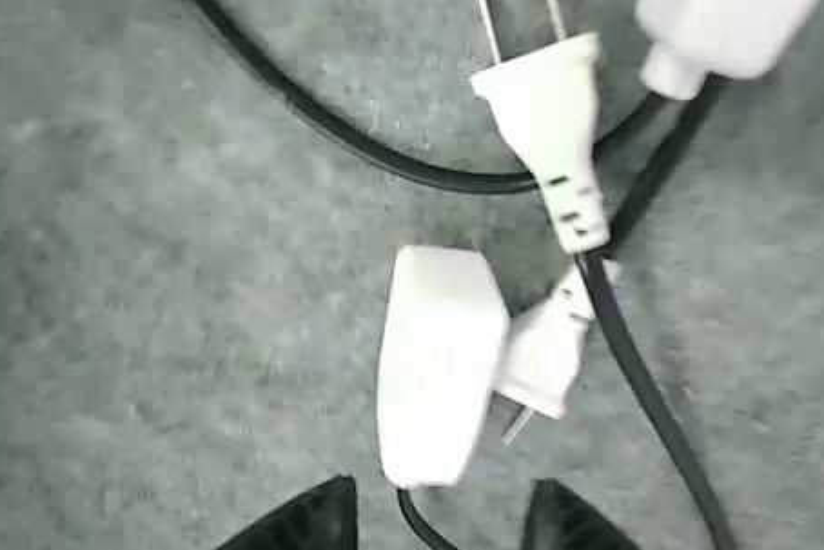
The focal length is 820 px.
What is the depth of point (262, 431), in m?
0.214
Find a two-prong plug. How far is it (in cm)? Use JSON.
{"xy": [532, 86], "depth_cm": 15.4}
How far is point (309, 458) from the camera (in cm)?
21.8
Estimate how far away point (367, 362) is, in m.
0.203
